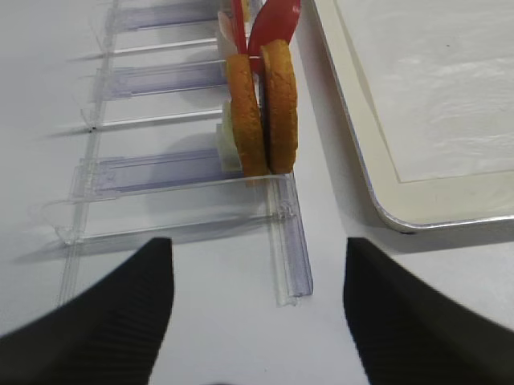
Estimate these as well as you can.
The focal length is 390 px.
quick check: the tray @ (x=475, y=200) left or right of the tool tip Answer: Right
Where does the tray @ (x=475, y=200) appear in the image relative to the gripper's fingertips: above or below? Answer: Above
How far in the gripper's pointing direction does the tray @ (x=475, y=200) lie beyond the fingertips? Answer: Around 7in
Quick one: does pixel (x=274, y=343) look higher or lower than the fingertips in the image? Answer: Lower
